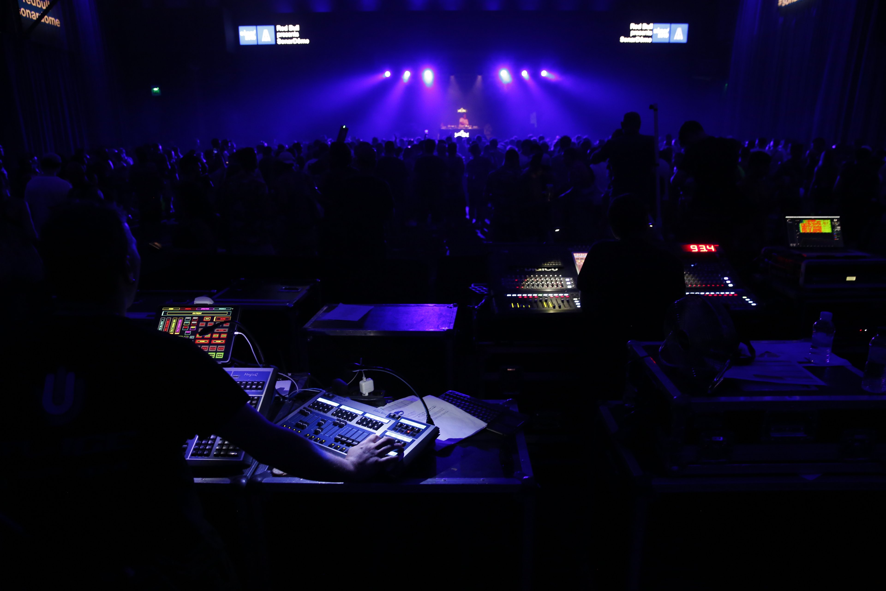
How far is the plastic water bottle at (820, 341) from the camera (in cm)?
199.9
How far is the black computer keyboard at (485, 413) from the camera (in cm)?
203.9
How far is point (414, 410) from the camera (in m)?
2.002
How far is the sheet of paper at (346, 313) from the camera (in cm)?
279.9
